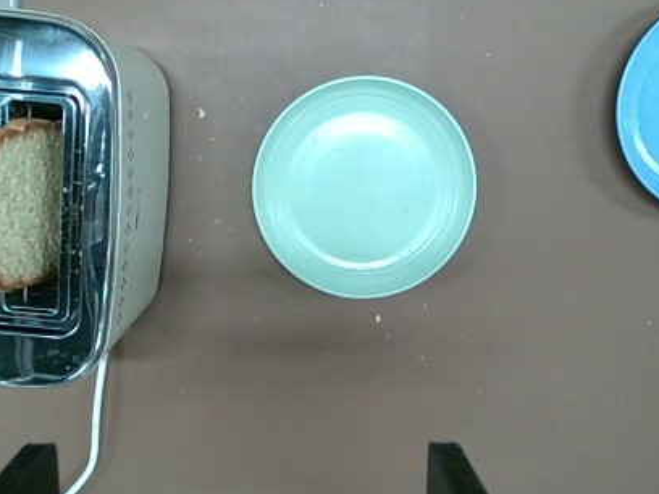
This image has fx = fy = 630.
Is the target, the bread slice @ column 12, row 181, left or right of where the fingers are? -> Left.
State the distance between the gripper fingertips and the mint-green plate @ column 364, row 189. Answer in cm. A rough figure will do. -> About 43cm.
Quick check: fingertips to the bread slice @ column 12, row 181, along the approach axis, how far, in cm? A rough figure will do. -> About 22cm.
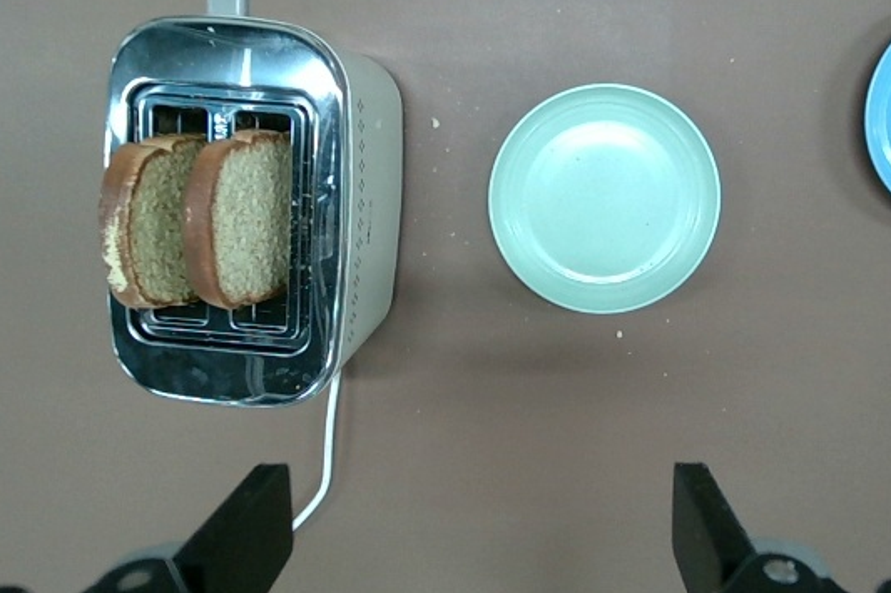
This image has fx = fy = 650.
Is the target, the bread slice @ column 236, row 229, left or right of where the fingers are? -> Left.
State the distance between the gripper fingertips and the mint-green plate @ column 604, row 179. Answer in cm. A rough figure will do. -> About 43cm.
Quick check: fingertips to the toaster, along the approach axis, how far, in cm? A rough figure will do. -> About 24cm.
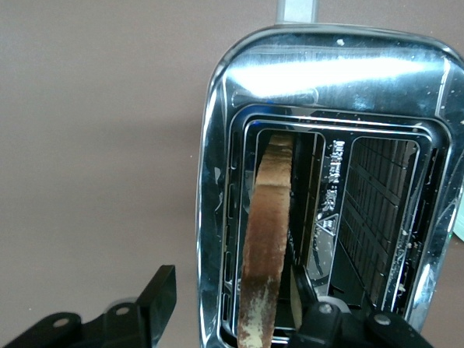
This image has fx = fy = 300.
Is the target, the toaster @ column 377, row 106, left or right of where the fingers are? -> Right.
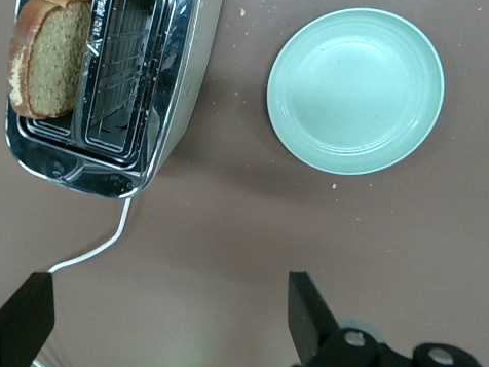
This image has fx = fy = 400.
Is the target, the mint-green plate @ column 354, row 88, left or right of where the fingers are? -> Right.
